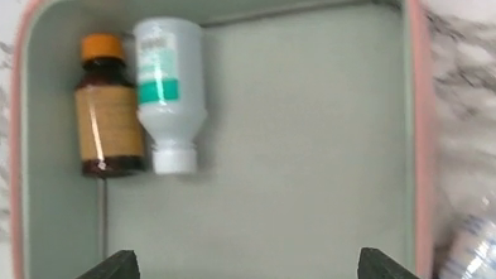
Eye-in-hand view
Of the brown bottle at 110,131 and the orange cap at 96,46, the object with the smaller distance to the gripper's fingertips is the brown bottle.
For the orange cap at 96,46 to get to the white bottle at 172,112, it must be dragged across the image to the right.
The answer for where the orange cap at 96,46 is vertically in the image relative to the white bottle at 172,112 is up.
